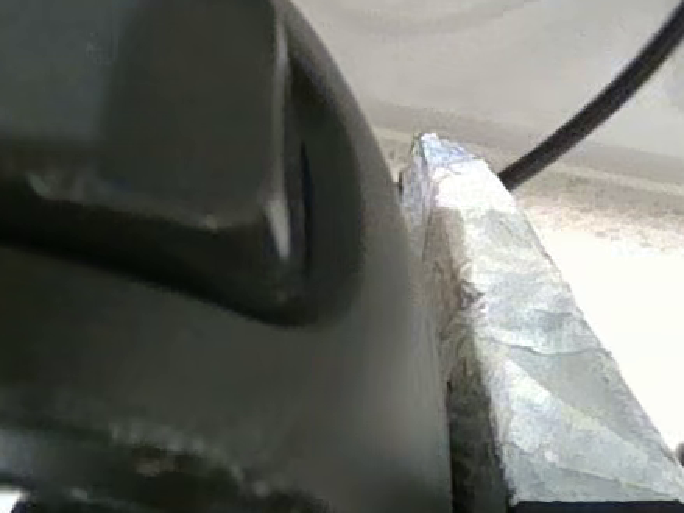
Is the spot at pixel [572, 208] in front of the spot at pixel [345, 30], as seen from the camera?
Answer:
no
Find the real distance, not the image one, between the spot at pixel [572, 208] and the spot at pixel [661, 283]. No need to be exact.
Answer:
roughly 0.04 m
The spot at pixel [603, 259] or the spot at pixel [494, 74]: which one is farther away from the camera?
Answer:
the spot at pixel [603, 259]
Guess how far the spot at pixel [661, 283] is from the lens. No need to be exact.
Answer:
roughly 0.39 m
Checking: how far is the spot at pixel [638, 278] from my camera right now? No need to be exact.
Answer:
roughly 0.39 m
